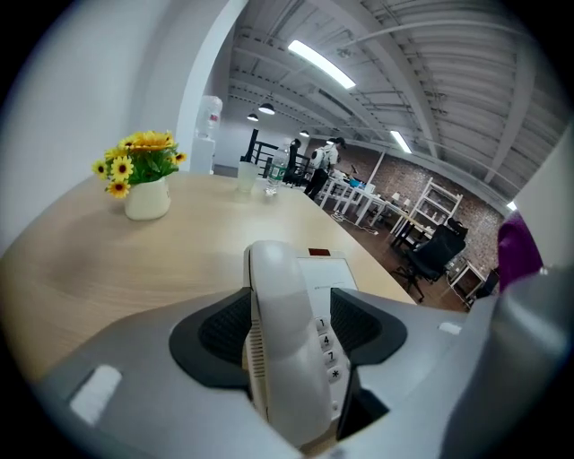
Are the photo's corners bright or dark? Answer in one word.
Dark

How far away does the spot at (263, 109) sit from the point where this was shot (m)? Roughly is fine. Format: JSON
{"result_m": 3.3}

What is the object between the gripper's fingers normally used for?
It is a telephone, used for making and receiving calls.

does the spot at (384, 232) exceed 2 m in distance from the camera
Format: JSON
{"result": true}

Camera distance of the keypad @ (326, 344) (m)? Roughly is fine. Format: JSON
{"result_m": 0.1}

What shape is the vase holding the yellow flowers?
The vase is short and rounded.

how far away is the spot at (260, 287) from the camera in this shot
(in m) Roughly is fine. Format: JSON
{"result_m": 0.1}

